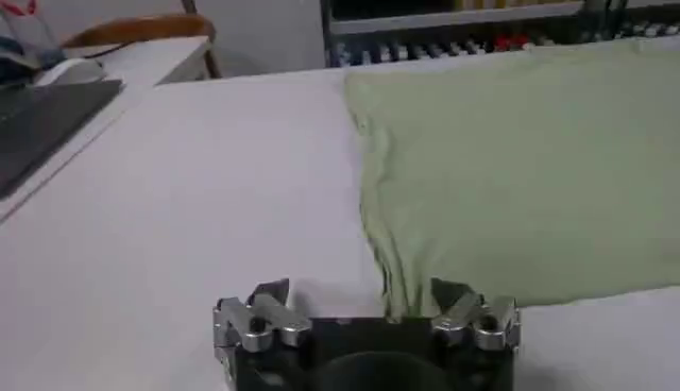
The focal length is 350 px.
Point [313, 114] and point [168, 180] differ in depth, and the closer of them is point [168, 180].
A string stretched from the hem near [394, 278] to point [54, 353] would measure 8.4 inches.
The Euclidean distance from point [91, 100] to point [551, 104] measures 26.0 inches.
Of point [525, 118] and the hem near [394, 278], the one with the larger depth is point [525, 118].
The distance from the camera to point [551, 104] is 17.0 inches.
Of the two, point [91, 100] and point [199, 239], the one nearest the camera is point [199, 239].
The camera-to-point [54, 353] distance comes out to 8.2 inches.
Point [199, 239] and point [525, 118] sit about 14.8 inches from each other.
